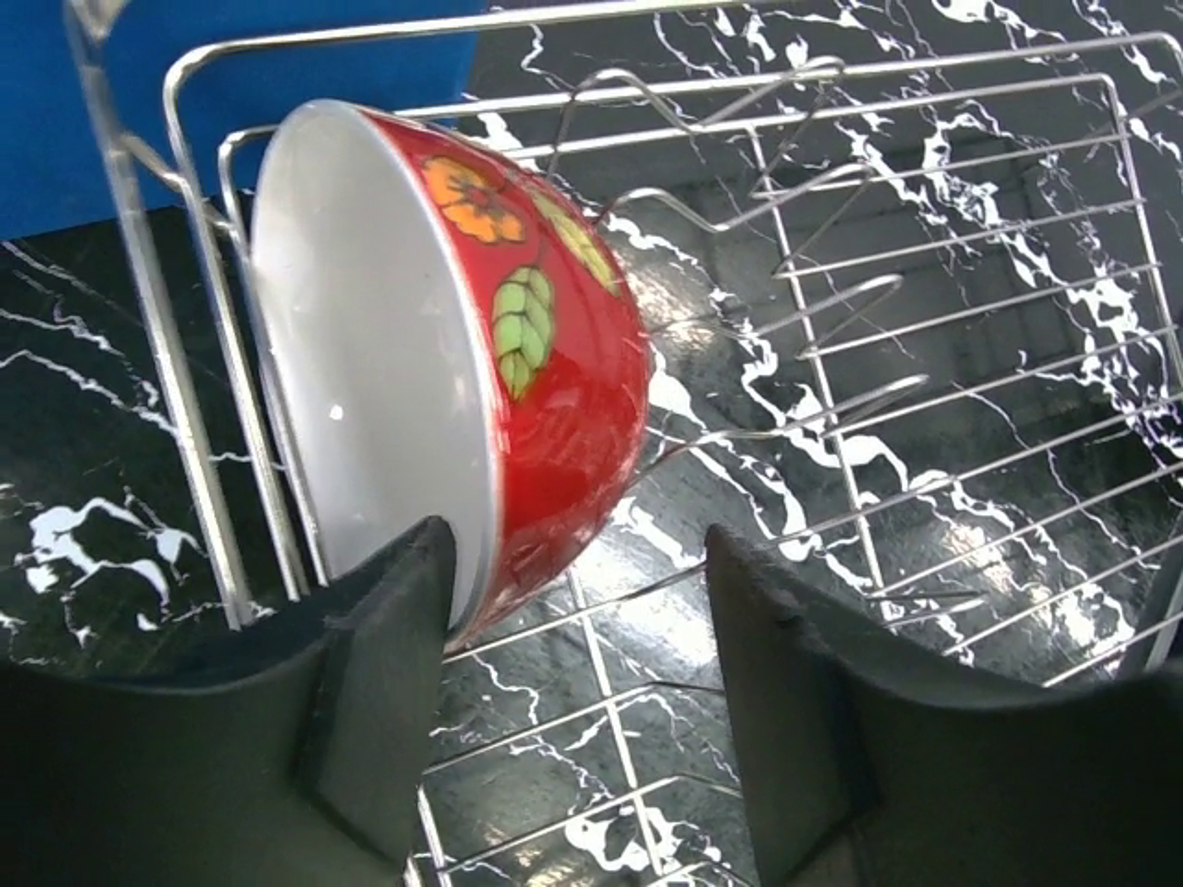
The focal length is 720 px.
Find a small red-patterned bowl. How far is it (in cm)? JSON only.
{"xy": [511, 383], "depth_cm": 11.3}
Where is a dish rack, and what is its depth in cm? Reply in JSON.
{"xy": [753, 119], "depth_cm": 29.0}
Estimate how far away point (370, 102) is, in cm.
21.1
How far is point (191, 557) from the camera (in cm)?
21.8
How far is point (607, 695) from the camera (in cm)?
25.4
